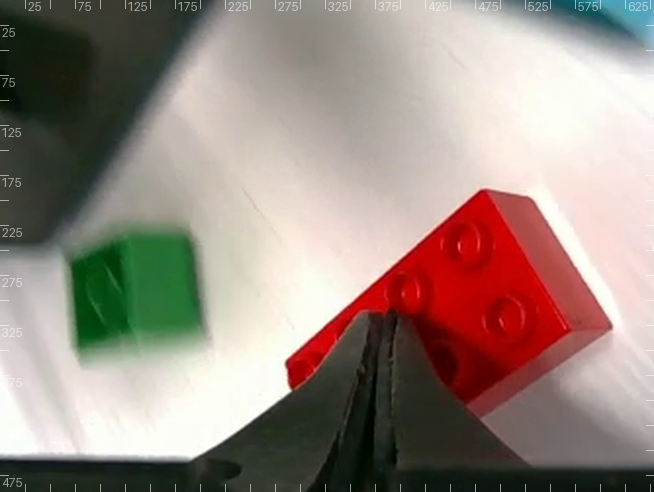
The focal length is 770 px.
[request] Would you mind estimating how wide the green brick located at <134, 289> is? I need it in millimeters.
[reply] 37 mm
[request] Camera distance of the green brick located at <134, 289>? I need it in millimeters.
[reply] 203 mm
